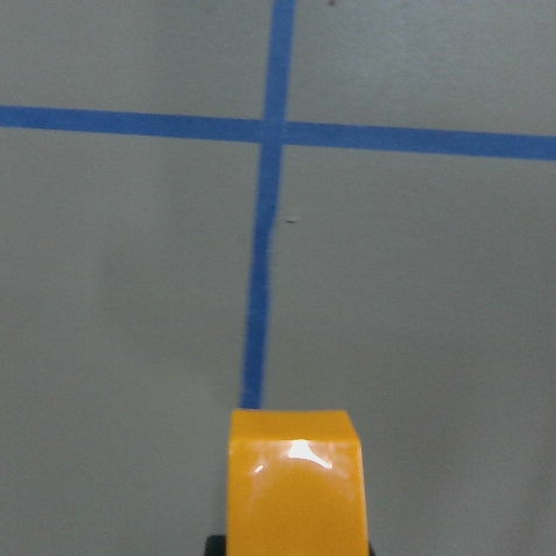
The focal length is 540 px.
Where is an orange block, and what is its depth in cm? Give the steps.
Pixel: (295, 481)
Edge pixels: (228, 483), (363, 483)
Apparent span = 363 − 228 = 135 px
True span ≈ 3.1 cm
Distance = focal length × true span / apparent span = 540 × 3.1 / 135 = 12.4 cm
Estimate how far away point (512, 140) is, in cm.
22.1
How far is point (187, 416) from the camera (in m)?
0.239
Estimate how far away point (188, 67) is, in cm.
23.7
